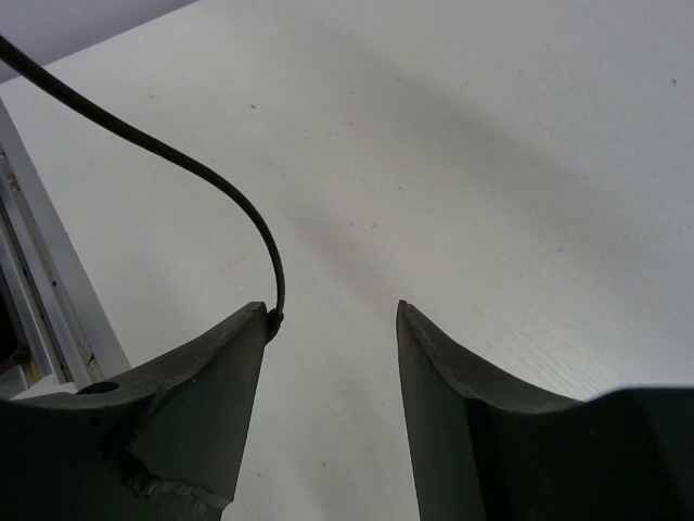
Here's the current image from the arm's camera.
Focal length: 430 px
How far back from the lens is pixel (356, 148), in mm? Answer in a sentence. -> Looking through the camera, pixel (356, 148) is about 388 millimetres away.
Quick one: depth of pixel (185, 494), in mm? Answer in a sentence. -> In this image, the depth of pixel (185, 494) is roughly 80 millimetres.
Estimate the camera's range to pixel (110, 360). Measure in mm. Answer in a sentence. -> The depth of pixel (110, 360) is 299 millimetres.
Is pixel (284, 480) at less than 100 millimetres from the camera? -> No
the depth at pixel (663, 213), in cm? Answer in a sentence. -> From the viewpoint of this photo, pixel (663, 213) is 32.2 centimetres away.
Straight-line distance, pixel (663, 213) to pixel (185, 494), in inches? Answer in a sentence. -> The real-world distance between pixel (663, 213) and pixel (185, 494) is approximately 14.7 inches.
